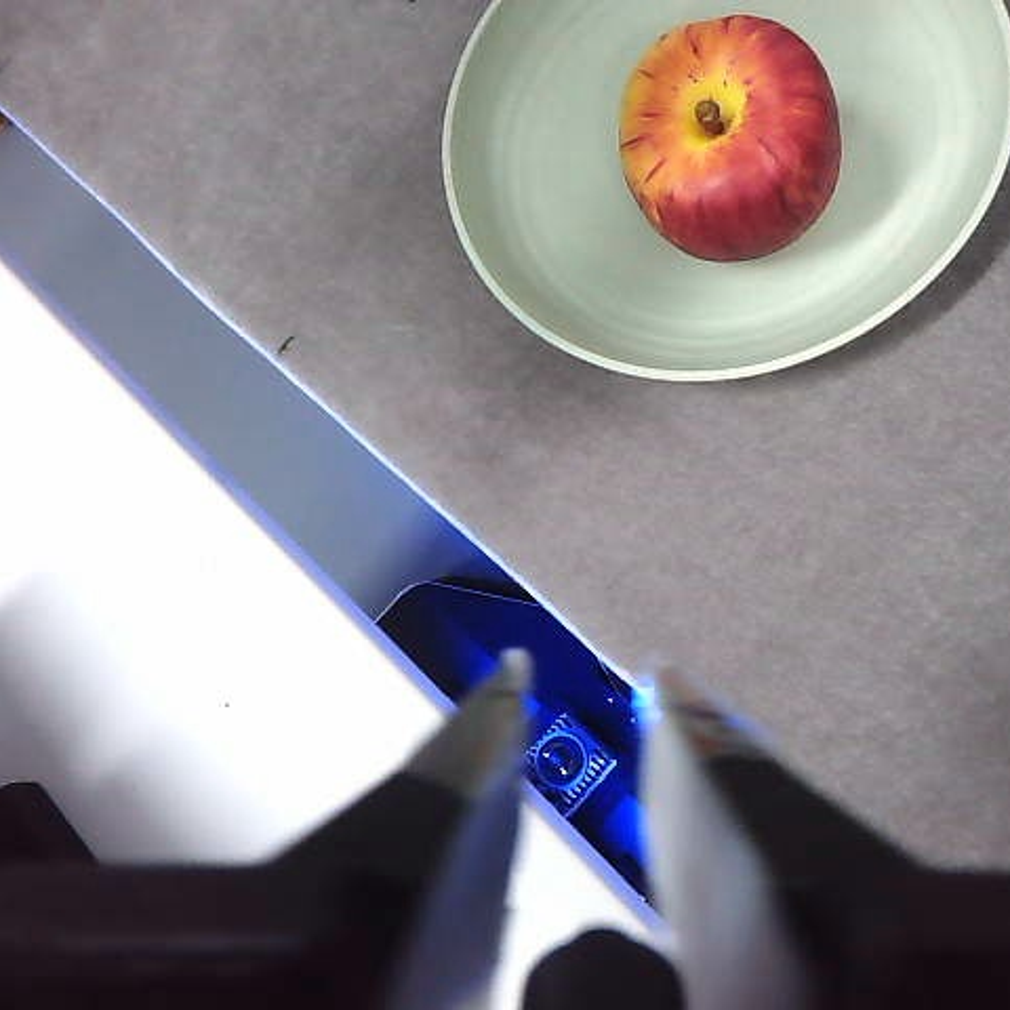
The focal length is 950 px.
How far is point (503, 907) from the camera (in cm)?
9.3
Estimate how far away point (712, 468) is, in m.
0.333
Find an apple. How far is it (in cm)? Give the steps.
Pixel: (731, 135)
Edges: (620, 158), (838, 119)
Size in pixels = sqrt((838 - 620)^2 + (158 - 119)^2) = 221 px
True size: about 6.7 cm
Depth = focal length * true size / size in pixels = 950 * 6.7 / 221 = 28.8 cm
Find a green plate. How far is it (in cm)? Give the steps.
Pixel: (558, 240)
Edges: (447, 190), (994, 190)
Size in pixels = 994 - 447 = 547 px
True size: about 19.1 cm
Depth = focal length * true size / size in pixels = 950 * 19.1 / 547 = 33.2 cm
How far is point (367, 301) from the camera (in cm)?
38.1
